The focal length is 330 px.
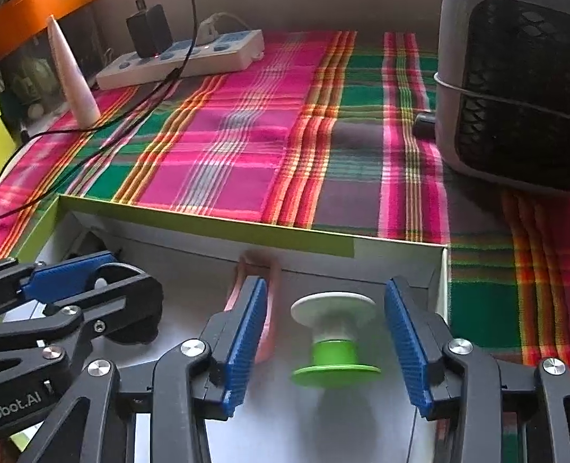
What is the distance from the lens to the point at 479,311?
0.427ft

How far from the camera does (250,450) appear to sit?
11.4 cm

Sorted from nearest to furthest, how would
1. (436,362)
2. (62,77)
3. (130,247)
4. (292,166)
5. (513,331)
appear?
(436,362) < (513,331) < (130,247) < (292,166) < (62,77)

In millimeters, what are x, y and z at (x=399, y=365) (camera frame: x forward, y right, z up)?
(124, 46, -58)

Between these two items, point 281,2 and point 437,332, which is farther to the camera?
point 281,2

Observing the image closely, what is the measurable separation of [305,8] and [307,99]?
24.3 centimetres

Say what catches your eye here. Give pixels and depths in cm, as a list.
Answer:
- grey fan heater (536, 76): 10.5 cm

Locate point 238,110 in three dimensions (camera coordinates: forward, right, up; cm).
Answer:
(27.1, -4.2, 10.5)

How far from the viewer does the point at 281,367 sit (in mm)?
135

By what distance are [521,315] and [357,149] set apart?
146 millimetres

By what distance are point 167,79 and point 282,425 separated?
0.345 metres

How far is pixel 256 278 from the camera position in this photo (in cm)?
11.8

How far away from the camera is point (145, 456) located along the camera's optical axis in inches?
4.54

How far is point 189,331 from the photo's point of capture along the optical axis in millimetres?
152

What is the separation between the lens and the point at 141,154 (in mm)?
257

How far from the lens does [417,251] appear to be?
0.396 feet

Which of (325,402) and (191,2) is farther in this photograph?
(191,2)

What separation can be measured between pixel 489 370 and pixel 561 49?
0.140 metres
